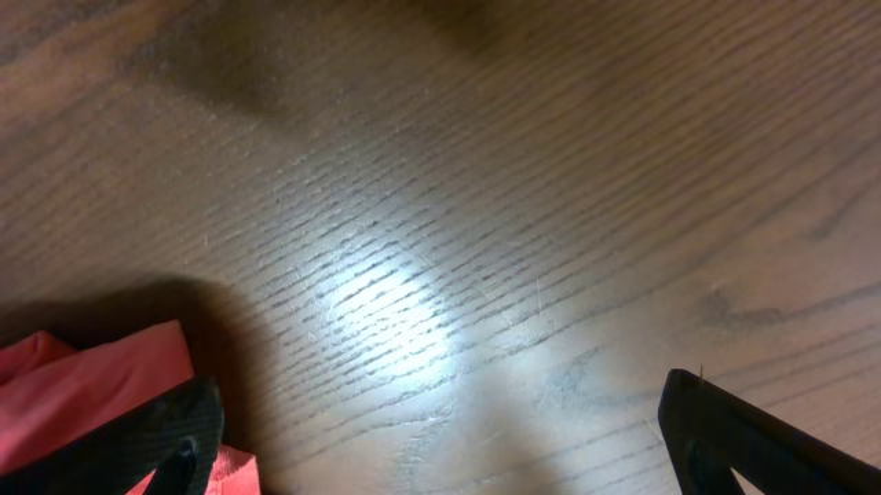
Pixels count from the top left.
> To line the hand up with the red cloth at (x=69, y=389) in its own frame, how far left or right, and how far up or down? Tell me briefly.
It's 124 millimetres to the left and 35 millimetres down.
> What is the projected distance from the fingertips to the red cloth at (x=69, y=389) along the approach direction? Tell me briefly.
It's 43 millimetres.
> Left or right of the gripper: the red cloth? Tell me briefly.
Hmm, left.
